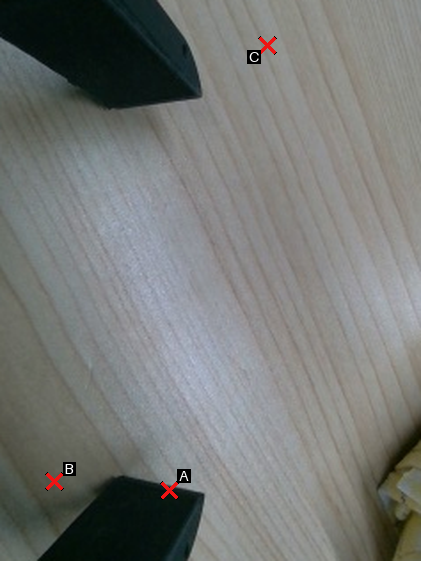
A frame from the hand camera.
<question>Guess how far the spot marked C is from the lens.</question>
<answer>112mm.</answer>
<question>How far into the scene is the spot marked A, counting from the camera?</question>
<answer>85mm.</answer>
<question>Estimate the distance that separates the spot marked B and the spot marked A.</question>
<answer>30mm.</answer>
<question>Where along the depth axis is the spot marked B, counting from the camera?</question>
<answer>94mm.</answer>
